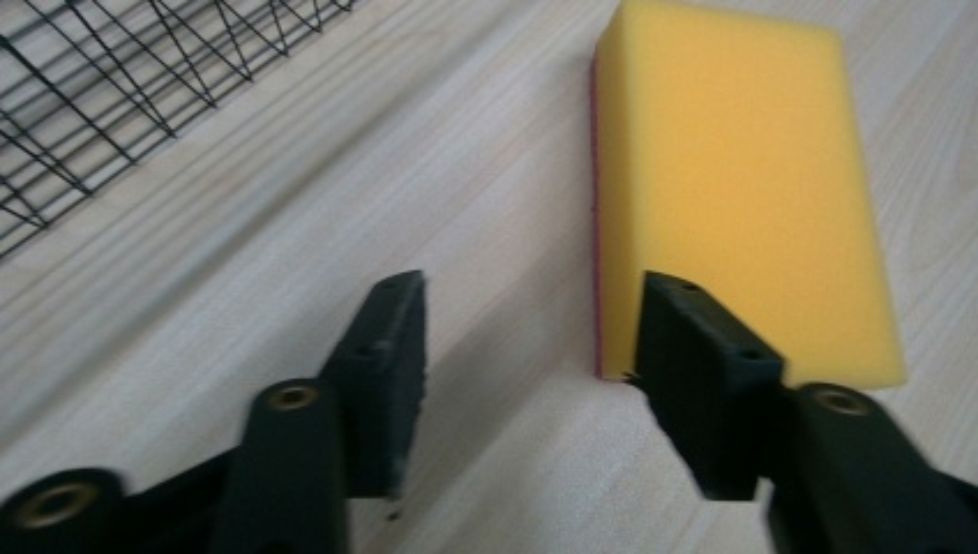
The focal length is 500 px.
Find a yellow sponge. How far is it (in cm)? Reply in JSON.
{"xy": [734, 211], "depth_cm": 12.8}
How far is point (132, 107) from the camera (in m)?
0.141
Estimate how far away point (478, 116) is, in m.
0.159
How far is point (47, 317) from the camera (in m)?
0.126
